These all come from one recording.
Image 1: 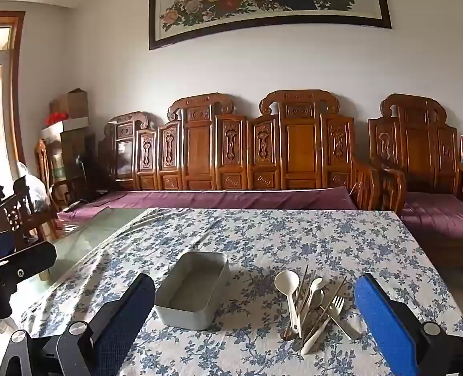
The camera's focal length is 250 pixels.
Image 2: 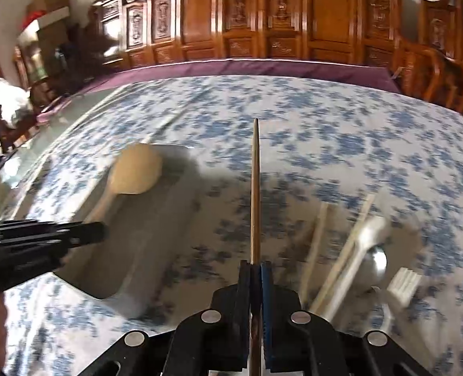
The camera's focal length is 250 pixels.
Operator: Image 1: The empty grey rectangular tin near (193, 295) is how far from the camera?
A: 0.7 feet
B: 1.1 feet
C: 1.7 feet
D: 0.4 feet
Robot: C
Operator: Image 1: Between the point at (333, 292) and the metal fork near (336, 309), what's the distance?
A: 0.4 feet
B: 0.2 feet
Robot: B
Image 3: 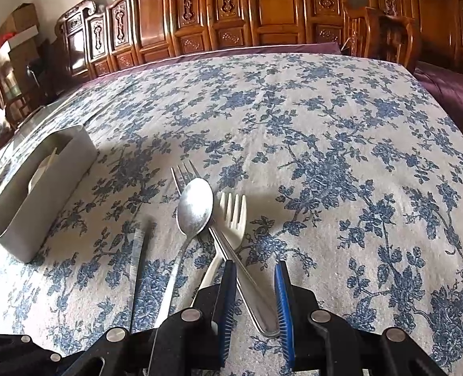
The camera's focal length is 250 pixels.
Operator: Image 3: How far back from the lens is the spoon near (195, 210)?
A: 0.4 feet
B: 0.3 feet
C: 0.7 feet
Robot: C
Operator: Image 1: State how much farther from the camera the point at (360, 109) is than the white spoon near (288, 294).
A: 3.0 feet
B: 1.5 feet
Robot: A
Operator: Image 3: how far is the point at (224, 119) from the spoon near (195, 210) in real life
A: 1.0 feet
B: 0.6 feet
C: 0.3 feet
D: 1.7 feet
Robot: B
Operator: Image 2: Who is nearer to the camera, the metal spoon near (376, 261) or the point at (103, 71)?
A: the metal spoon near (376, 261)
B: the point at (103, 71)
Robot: A
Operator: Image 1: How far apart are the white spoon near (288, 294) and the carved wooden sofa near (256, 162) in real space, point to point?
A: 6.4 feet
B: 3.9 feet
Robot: B
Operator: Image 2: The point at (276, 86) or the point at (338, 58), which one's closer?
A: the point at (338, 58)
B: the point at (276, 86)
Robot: B
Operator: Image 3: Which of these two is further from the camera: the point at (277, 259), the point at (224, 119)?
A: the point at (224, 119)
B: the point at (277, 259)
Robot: A
